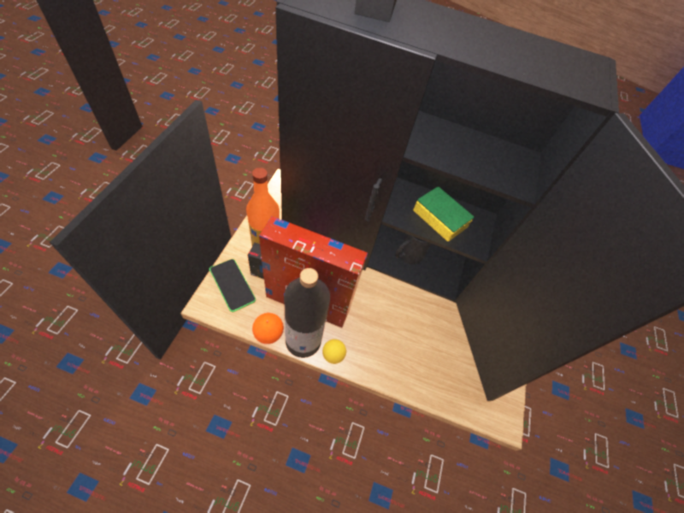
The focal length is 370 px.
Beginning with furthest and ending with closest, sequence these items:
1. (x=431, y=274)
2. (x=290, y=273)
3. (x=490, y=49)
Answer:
(x=431, y=274) → (x=290, y=273) → (x=490, y=49)

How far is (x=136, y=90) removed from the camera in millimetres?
2283

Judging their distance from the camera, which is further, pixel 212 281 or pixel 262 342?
pixel 212 281

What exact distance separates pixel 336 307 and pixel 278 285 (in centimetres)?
14.6

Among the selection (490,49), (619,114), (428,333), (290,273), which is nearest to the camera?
(619,114)

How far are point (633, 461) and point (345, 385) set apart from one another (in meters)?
1.142

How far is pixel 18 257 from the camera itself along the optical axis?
1595mm

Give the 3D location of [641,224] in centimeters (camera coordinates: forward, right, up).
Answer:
(48.5, 38.9, 4.2)

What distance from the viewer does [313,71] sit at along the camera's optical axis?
62.5 cm

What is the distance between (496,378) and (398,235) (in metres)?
0.465

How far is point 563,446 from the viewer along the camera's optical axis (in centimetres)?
143.5

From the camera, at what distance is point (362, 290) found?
1.001 metres

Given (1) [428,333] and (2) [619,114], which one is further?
(1) [428,333]

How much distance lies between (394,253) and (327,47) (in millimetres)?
603

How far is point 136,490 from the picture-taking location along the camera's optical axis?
1.206 meters

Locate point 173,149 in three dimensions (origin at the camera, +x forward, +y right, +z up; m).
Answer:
(1.060, -0.476, 0.304)

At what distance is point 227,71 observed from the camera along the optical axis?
8.193 ft

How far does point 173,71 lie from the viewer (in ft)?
7.964

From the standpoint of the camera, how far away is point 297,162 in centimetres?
80.6

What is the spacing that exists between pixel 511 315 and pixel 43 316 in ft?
5.524

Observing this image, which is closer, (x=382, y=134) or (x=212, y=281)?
(x=382, y=134)

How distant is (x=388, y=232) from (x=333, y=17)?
630mm

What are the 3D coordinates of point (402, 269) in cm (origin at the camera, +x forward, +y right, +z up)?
(104.0, 16.8, -3.7)
